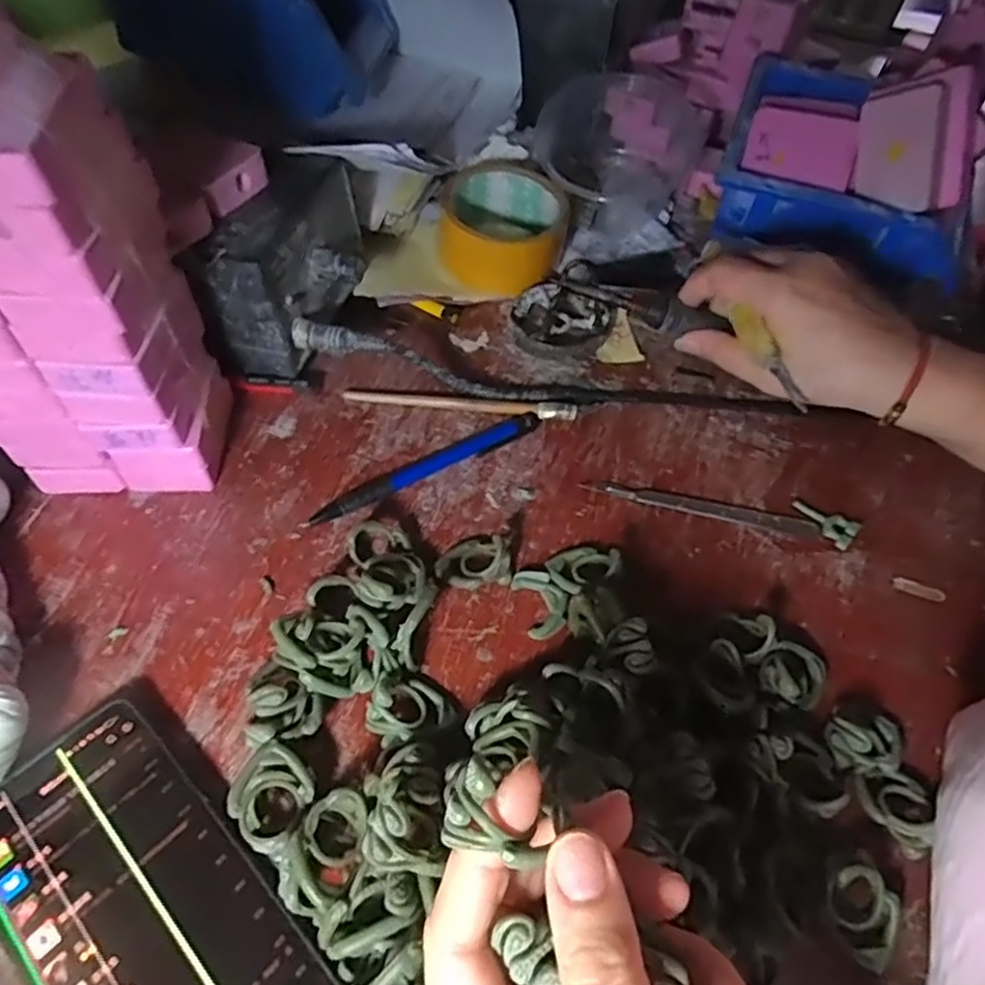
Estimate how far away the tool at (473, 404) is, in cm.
39.7
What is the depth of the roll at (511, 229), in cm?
47.1
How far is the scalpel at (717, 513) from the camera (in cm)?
37.0
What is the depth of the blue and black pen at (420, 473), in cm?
37.2
